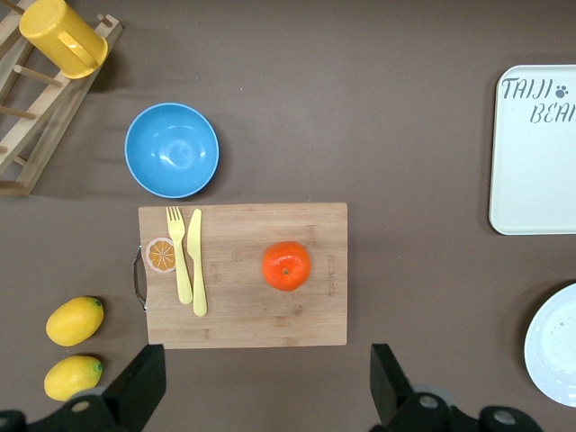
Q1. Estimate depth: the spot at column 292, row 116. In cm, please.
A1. In camera coordinates, the spot at column 292, row 116 has a depth of 54.6 centimetres.

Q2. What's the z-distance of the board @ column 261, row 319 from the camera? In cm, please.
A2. In this image, the depth of the board @ column 261, row 319 is roughly 57.1 centimetres.

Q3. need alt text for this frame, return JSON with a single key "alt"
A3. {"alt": "Overhead view of a grey-brown table with a blue bowl, a cutting board holding cutlery and a round orange-red fruit, two lemons, a yellow mug on a wooden rack, a white tray and a white plate."}

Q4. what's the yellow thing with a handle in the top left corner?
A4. a mug

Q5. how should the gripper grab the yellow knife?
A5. by its handle, not the blade

